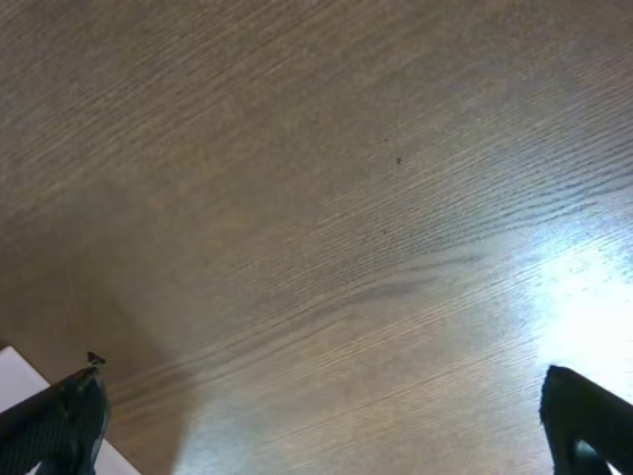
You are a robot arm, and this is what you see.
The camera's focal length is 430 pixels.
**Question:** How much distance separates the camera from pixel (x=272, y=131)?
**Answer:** 0.267 metres

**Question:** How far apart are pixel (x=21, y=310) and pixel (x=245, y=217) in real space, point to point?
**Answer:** 0.193 metres

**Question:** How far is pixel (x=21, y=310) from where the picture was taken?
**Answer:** 0.321 metres

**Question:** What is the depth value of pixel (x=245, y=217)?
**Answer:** 0.287 metres

